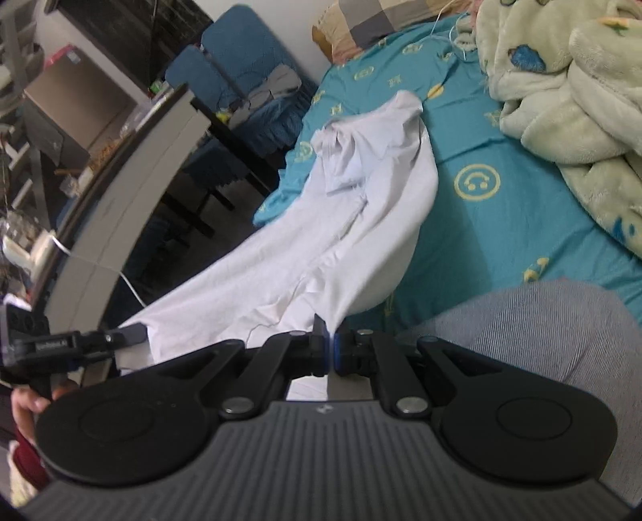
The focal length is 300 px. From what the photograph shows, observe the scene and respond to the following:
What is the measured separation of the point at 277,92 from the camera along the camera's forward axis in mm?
1185

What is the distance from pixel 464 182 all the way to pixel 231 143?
920 millimetres

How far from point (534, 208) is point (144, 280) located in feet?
6.963

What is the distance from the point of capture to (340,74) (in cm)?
91.7

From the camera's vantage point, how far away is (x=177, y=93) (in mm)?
839

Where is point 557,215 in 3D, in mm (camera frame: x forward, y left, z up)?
(304, -303, 45)

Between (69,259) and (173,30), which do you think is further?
(173,30)

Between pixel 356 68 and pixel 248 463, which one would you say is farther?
pixel 356 68

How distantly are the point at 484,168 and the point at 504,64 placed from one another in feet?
0.582

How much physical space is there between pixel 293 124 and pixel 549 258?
1.196 metres

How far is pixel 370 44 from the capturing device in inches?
35.77

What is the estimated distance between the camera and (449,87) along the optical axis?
56.0cm

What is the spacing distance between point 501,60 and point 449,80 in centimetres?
26.1

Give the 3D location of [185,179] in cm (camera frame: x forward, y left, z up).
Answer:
(167.4, 87.5, 43.6)

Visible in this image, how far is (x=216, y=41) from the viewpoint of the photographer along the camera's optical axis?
1.233 meters

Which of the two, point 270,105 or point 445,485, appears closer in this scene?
point 445,485

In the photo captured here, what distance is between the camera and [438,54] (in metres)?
0.655

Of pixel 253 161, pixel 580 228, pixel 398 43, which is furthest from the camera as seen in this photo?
pixel 253 161

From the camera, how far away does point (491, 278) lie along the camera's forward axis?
31.1 cm

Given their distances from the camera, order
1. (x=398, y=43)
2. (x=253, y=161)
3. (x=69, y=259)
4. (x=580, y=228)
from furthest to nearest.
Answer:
(x=253, y=161), (x=398, y=43), (x=69, y=259), (x=580, y=228)

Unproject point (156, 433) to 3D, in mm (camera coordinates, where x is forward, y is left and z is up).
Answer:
(43, 33, -36)

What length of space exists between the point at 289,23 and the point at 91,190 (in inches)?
47.49

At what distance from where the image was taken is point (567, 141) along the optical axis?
25.0 cm
